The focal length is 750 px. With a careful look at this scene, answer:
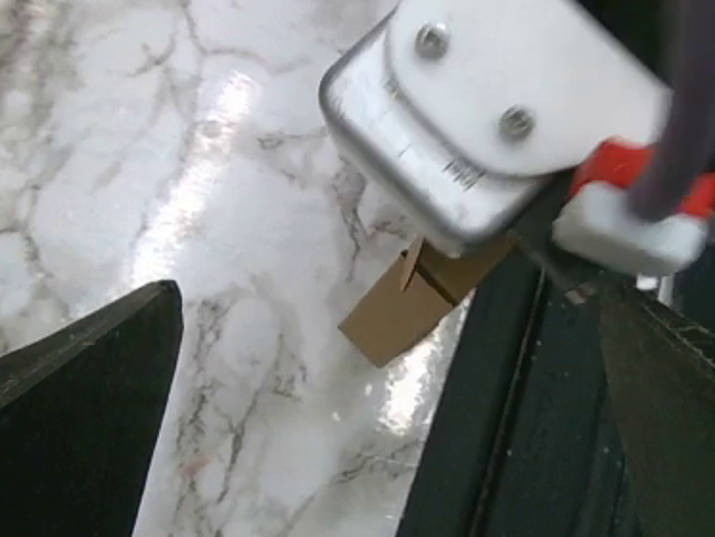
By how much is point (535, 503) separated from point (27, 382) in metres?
0.301

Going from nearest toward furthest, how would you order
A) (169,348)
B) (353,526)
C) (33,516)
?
(33,516), (169,348), (353,526)

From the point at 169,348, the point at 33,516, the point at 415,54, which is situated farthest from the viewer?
the point at 169,348

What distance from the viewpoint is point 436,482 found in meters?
0.349

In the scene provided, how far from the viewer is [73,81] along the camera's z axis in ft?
1.189

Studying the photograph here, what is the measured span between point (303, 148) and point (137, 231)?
9.0cm

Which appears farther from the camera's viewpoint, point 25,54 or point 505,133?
point 25,54

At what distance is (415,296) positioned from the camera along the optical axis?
260mm

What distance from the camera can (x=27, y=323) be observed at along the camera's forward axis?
0.328m

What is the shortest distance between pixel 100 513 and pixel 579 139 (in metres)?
0.095

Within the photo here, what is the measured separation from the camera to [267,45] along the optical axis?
0.391 metres

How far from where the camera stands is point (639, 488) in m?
0.125

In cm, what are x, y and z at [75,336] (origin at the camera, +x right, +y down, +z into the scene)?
(-4.2, 1.0, 11.6)

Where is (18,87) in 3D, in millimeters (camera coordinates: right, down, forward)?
(-158, -85, 356)

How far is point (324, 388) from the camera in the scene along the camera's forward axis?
0.348 m

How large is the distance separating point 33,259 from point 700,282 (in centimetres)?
33.9

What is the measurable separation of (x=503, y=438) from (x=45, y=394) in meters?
0.291

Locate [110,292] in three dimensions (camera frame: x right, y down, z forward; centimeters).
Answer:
(-10.7, 1.0, 33.9)

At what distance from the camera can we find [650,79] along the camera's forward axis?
0.390ft

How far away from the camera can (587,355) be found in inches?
15.06

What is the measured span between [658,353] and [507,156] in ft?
0.127

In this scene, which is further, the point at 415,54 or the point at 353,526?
the point at 353,526
